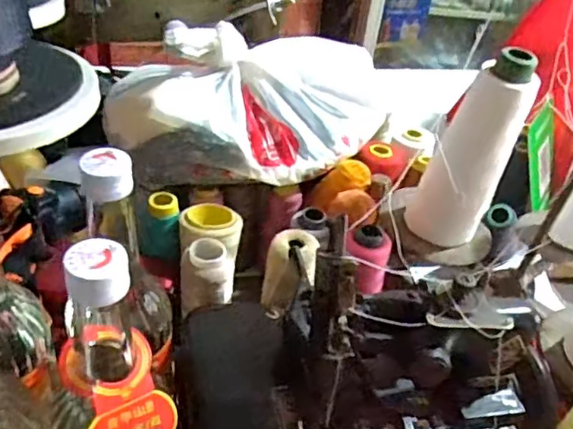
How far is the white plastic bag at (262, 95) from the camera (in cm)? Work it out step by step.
Edge pixels: (102, 110), (385, 102)
Actual span: about 27.0 cm
Span in pixels = sqrt((385 - 102)^2 + (110 - 102)^2) = 283 px
Focal length: about 590 px
Distance from the camera = focal length * actual span / span in pixels = 590 * 27.0 / 283 = 56.3 cm
